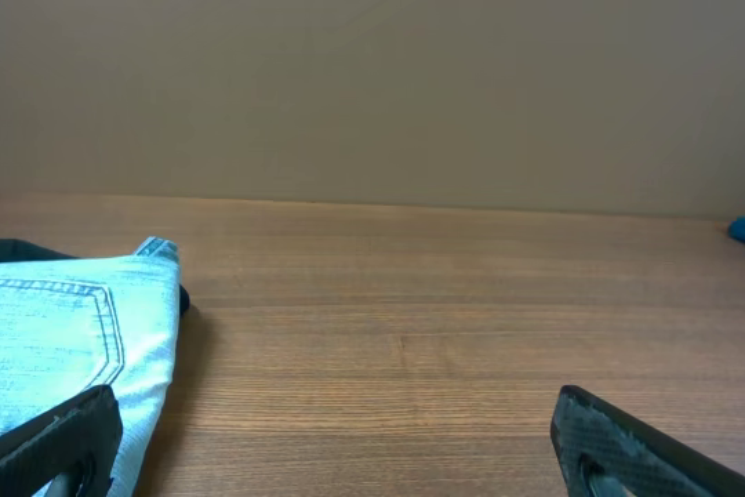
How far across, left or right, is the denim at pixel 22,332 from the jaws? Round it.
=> Left: 0.20 metres
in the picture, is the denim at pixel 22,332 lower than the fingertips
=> No
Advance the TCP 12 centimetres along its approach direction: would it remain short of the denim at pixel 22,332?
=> Yes
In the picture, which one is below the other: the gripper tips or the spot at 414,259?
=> The gripper tips
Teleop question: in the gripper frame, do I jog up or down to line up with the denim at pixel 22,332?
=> Down
